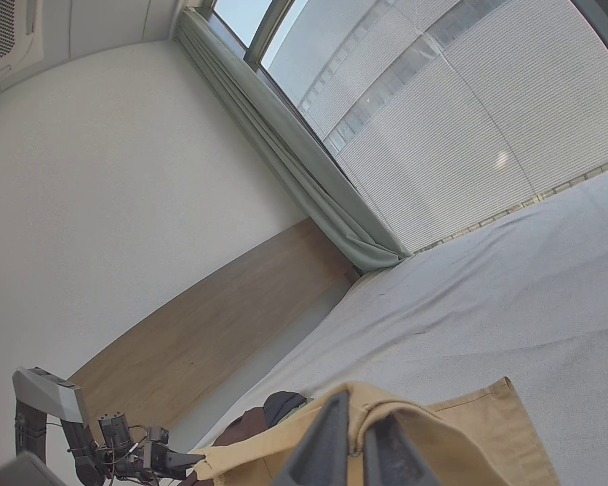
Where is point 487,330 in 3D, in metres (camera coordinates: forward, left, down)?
(0.318, -0.318, 0.149)

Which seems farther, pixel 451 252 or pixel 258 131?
pixel 258 131

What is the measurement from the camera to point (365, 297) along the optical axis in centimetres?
96.7

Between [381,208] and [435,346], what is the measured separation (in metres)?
0.923

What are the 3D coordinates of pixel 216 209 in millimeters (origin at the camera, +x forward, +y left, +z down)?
(1232, 456, -178)

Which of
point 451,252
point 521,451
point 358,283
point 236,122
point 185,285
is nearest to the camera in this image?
point 521,451

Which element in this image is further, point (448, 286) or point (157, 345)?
point (157, 345)

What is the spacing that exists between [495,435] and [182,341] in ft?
3.369

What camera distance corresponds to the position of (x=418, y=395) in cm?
30.5

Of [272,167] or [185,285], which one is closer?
[185,285]

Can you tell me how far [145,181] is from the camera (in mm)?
1123

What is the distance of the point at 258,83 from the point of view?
1.264 metres

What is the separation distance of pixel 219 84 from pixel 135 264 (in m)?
1.206

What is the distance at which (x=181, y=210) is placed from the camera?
1152 millimetres

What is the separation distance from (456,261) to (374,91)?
2.872ft

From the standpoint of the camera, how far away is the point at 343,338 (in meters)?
0.729

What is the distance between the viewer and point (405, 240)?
1.169 metres

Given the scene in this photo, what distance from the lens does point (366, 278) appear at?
1.243 m

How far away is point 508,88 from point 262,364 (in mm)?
1511

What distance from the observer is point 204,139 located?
1354 mm

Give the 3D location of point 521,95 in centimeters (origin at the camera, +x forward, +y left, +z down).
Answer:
(57.5, -75.9, -58.7)

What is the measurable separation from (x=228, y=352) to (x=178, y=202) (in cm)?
75.4

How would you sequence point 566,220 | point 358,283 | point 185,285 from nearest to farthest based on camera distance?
point 566,220
point 185,285
point 358,283
